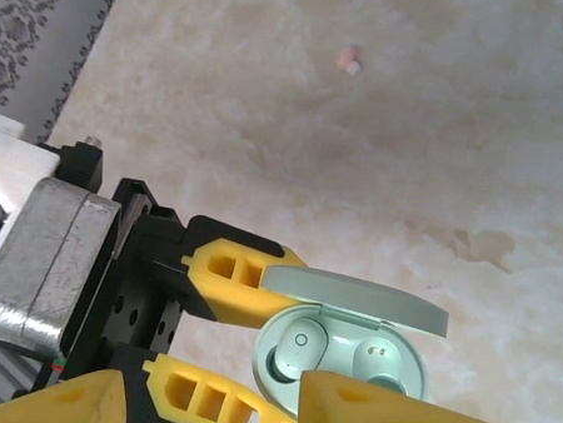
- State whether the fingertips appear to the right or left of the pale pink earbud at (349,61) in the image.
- left
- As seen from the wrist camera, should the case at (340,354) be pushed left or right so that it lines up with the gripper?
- left
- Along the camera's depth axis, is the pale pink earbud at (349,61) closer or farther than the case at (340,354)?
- farther
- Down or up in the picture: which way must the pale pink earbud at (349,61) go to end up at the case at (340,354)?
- down
